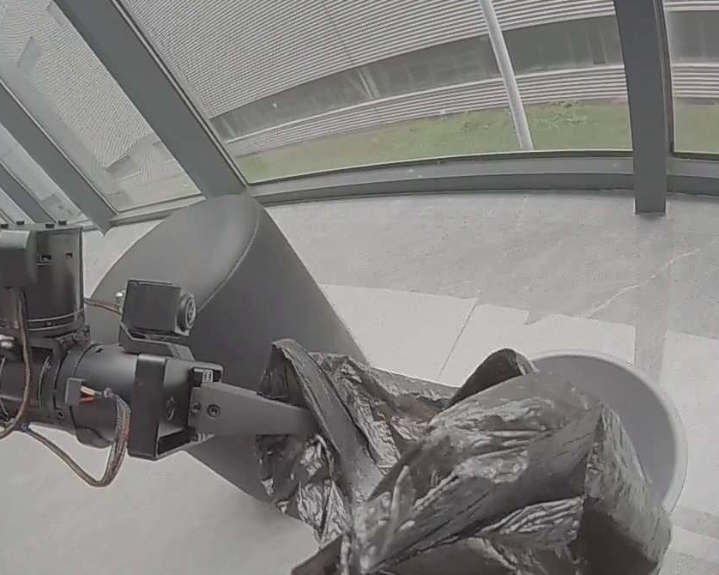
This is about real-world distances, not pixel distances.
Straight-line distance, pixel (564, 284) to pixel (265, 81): 1.007 m.
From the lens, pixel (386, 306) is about 0.982 m away.
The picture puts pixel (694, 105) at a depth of 0.736 m.
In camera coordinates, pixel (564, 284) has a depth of 0.809 m.
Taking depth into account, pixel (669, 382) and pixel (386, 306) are 0.576 m apart.
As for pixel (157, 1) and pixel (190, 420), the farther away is pixel (157, 1).
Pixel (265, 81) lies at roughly 1.272 m from the camera.
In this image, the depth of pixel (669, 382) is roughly 0.594 m.
